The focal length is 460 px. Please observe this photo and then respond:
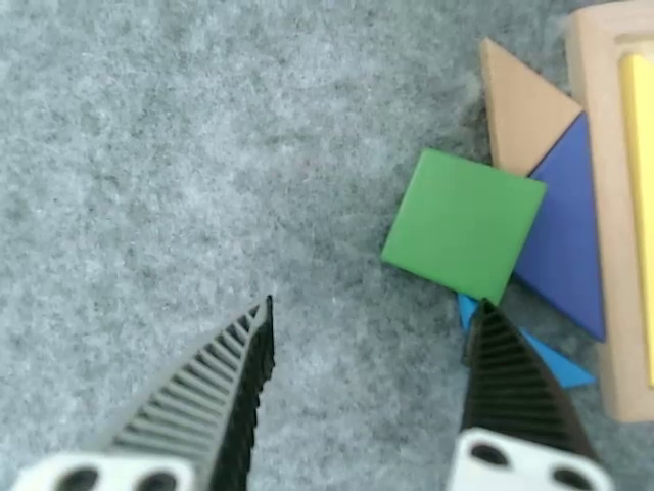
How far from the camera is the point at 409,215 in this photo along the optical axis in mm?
129

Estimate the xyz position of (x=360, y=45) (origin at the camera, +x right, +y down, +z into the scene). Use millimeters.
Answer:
(13, -58, 138)

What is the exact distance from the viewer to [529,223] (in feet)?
0.41

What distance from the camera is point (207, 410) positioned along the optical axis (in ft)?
0.28

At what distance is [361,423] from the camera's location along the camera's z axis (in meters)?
0.15

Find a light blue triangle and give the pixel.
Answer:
[548, 359]

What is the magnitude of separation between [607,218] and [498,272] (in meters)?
0.04

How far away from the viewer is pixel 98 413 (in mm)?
155

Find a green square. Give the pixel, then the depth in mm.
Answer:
[465,225], 127 mm

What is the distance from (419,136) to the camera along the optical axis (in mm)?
140

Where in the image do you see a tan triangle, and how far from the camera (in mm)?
(520, 107), 133 mm

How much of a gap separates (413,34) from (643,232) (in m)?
0.09

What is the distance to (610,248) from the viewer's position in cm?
13.0

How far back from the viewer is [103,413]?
0.507 feet

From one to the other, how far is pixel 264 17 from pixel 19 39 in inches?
3.21

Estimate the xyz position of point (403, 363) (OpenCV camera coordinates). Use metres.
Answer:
(0.027, 0.038, 0.145)
